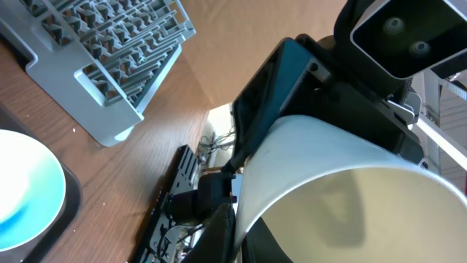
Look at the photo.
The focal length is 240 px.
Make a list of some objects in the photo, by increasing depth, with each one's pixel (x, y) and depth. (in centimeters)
black tray: [33, 251]; 27.4 cm
white bowl: [32, 180]; 28.5 cm
gray plastic dish rack: [103, 61]; 46.4 cm

